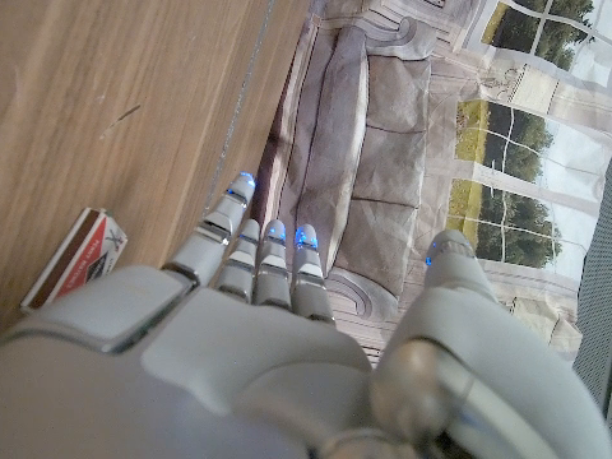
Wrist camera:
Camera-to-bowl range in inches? bowl not visible
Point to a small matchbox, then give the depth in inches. [78, 259], 5.8 inches
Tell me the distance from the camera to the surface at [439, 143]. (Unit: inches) 25.4
